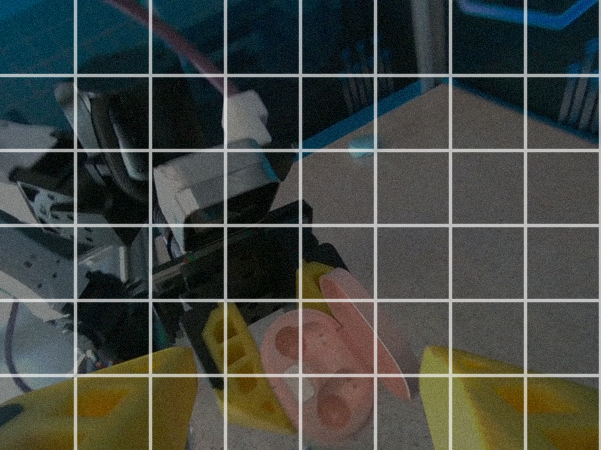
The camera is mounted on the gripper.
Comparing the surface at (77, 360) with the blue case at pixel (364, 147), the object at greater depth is the blue case at pixel (364, 147).
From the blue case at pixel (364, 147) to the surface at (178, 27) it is 0.389 metres.
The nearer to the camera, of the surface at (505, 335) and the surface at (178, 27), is the surface at (505, 335).
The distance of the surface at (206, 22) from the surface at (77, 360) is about 0.607 metres.
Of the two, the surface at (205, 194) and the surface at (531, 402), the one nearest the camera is the surface at (531, 402).
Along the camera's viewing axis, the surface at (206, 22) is 0.636 metres out.
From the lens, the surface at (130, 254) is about 0.729 metres away.
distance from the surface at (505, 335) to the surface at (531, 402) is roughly 0.395 metres
